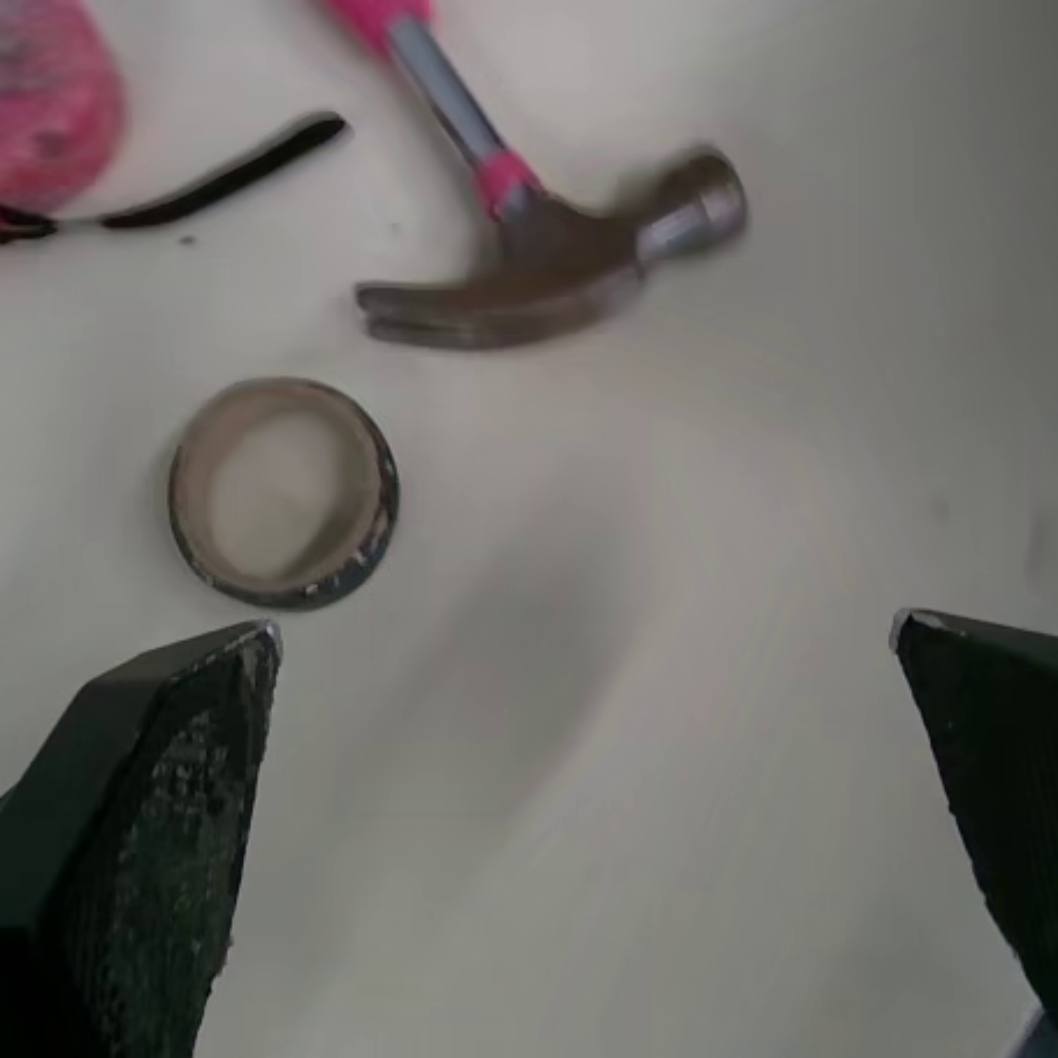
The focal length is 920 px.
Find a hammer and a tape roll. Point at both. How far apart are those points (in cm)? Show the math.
Hammer: at (567, 265), depth ≈ 16.6 cm
Tape roll: at (335, 562), depth ≈ 15.6 cm
Offset across the image ≈ 6.7 cm
Depth offset = 16.6 - 15.6 = 1.0 cm
Straight-line distance = √(offset across the image² + depth offset²) = √(6.7² + 1.0²) = 6.8 cm
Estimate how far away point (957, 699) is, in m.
0.092
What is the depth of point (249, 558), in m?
0.162
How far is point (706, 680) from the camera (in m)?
0.153
